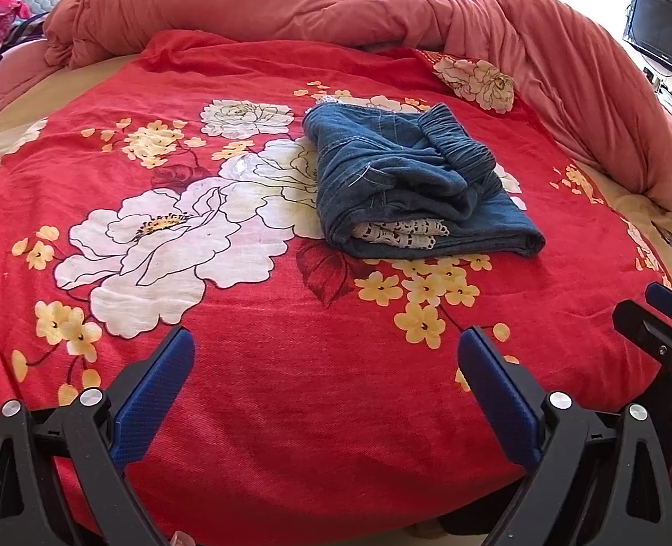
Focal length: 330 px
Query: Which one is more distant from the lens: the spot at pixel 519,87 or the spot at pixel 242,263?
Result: the spot at pixel 519,87
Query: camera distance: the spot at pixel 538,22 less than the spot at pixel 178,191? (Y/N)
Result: N
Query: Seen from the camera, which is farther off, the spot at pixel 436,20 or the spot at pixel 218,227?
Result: the spot at pixel 436,20
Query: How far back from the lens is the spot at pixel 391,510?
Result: 13.1 cm
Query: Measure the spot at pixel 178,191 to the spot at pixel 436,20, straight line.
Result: 59.7 cm
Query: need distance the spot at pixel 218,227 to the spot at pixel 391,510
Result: 19.5 cm
